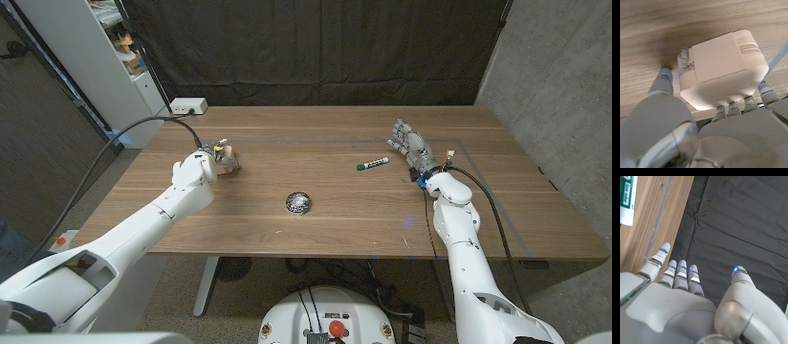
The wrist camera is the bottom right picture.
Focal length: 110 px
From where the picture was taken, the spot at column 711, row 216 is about six hundred sixty-seven millimetres away.
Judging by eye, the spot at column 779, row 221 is seven hundred seventy-four millimetres from the camera.
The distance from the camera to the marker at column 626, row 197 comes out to one hundred twenty-two millimetres.
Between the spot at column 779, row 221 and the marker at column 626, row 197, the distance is nine hundred sixteen millimetres.
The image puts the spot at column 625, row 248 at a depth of one hundred sixty-five millimetres.
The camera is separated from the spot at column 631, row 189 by one hundred twenty-two millimetres.
